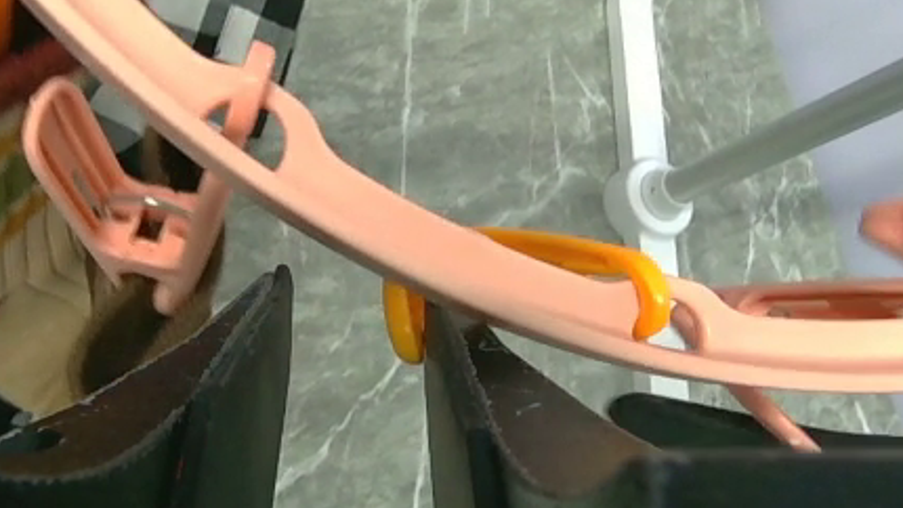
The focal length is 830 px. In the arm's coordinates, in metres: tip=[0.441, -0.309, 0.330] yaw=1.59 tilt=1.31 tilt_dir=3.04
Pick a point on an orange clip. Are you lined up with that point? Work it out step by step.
Orange clip: pixel (586, 257)
Going straight down, the gripper lands at: (357, 295)
Offset right in the picture ~ 0.022 m
Offset up in the picture ~ -0.001 m
Picture right, in the arm's axes = (cos(yaw), sin(yaw)) = (cos(1.59), sin(1.59)) = (-0.019, 1.000)
Picture up, in the arm's axes = (-sin(yaw), cos(yaw)) = (-1.000, -0.019)
Move = offset right * picture right + offset up * picture up = 0.022 * (-0.019, 1.000) + (-0.001) * (-1.000, -0.019) = (0.001, 0.022) m
Goal = tip + move = (0.441, -0.309) + (0.001, 0.022) = (0.442, -0.287) m
Length of the move = sqrt(0.001**2 + 0.022**2) = 0.022 m
Lined up (within 0.02 m)? 0.022 >= 0.02, so no
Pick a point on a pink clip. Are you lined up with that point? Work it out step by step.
Pink clip: pixel (133, 213)
Going straight down, the gripper lands at: (357, 295)
Offset right in the picture ~ -0.041 m
Offset up in the picture ~ 0.008 m
Picture right, in the arm's axes = (cos(yaw), sin(yaw)) = (cos(1.59), sin(1.59)) = (-0.019, 1.000)
Picture up, in the arm's axes = (-sin(yaw), cos(yaw)) = (-1.000, -0.019)
Move = offset right * picture right + offset up * picture up = -0.041 * (-0.019, 1.000) + 0.008 * (-1.000, -0.019) = (-0.007, -0.041) m
Goal = tip + move = (0.441, -0.309) + (-0.007, -0.041) = (0.434, -0.350) m
Length of the move = sqrt((-0.007)**2 + (-0.041)**2) = 0.042 m
Lined up (within 0.02 m)? 0.042 >= 0.02, so no
